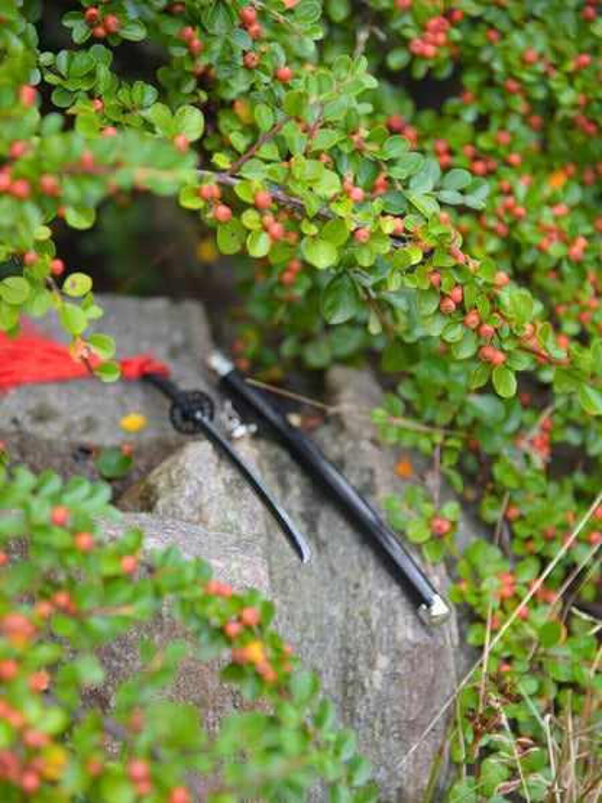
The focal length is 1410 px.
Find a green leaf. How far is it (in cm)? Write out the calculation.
Location: (340, 300)
Opposite edges: (333, 323), (348, 274)
Apparent span = sqrt((348 - 333)^2 + (323 - 274)^2) = 51 px
True span ≈ 2.2 cm
Depth = focal length * true span / apparent span = 1410 * 2.2 / 51 = 60.8 cm
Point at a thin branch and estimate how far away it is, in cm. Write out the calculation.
Location: (352, 411)
Opposite edges: (245, 379), (465, 437)
Apparent span = sqrt((465 - 245)^2 + (437 - 379)^2) = 228 px
True span ≈ 10.7 cm
Depth = focal length * true span / apparent span = 1410 * 10.7 / 228 = 66.2 cm
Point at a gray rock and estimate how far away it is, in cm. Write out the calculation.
Location: (333, 582)
Opposite edges: (246, 439), (433, 764)
Apparent span = sqrt((433 - 246)^2 + (764 - 439)^2) = 375 px
True span ≈ 16.2 cm
Depth = focal length * true span / apparent span = 1410 * 16.2 / 375 = 60.9 cm
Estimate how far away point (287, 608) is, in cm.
60.0
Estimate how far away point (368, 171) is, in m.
0.578
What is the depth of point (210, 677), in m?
0.550
